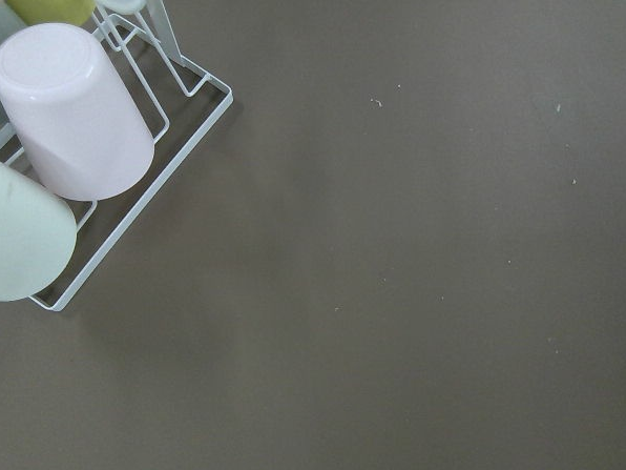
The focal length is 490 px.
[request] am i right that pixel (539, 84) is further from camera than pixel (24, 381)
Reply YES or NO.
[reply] YES
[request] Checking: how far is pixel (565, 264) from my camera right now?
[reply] About 40.7 cm
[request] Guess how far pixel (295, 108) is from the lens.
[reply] About 42.8 cm
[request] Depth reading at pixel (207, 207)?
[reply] About 40.0 cm
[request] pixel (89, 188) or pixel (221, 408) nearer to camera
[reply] Pixel (89, 188)
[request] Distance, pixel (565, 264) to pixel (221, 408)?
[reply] About 30.1 cm
